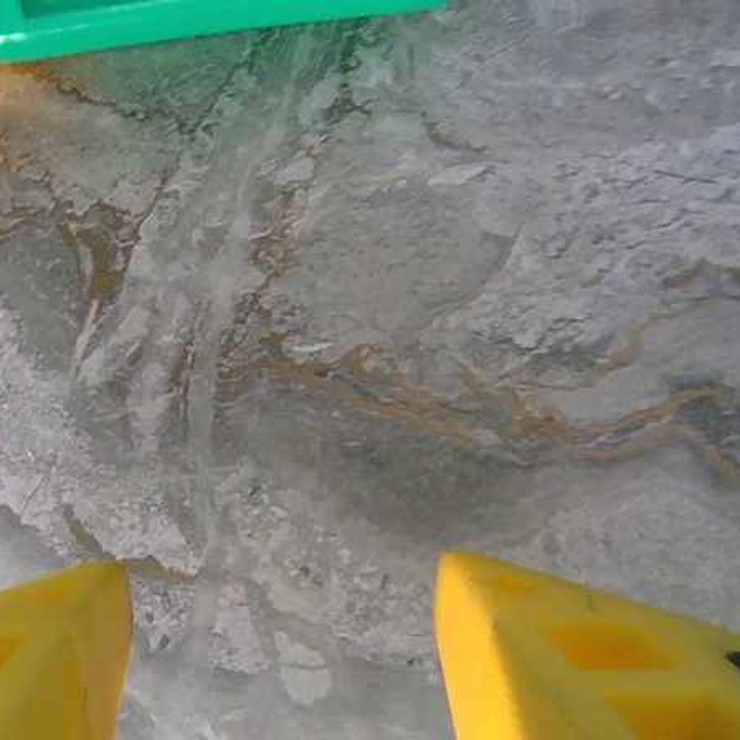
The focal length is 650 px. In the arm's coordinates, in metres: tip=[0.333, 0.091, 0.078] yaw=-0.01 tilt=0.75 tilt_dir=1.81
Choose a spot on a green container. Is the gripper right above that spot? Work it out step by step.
Green container: at (40, 4)
Where the gripper would land: (343, 565)
Gap right in the image ≈ -0.063 m
Gap up in the image ≈ 0.136 m
Image right, in the arm's axes = (cos(yaw), sin(yaw)) = (cos(-0.01), sin(-0.01)) = (1.000, -0.010)
Image up, in the arm's axes = (-sin(yaw), cos(yaw)) = (0.010, 1.000)
Move = gap right × image right + gap up × image up = -0.063 × (1.000, -0.010) + 0.136 × (0.010, 1.000) = (-0.062, 0.137) m
New position = tip + move = (0.333, 0.091) + (-0.062, 0.137) = (0.271, 0.228) m
Length of the move = √((-0.062)² + 0.137²) = 0.150 m
Lined up (within 0.02 m)? 0.150 ≥ 0.02, so no
